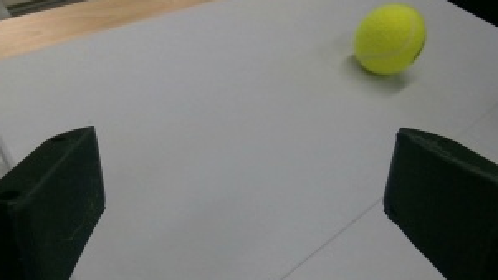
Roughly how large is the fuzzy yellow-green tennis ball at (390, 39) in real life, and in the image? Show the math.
Physical size ≈ 6.5 cm
Opposite edges: (390, 4), (390, 73)
Size in pixels = 73 - 4 = 69 px
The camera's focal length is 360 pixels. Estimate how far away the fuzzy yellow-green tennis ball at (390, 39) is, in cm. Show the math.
Depth = focal length * physical size / size in pixels = 360 * 6.5 / 69 = 33.9 cm
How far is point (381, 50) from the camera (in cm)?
34.2
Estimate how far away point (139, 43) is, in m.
0.36
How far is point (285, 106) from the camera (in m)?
0.33
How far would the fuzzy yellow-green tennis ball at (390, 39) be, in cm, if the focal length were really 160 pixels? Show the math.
Depth = focal length * physical size / size in pixels = 160 * 6.5 / 69 = 15.1 cm
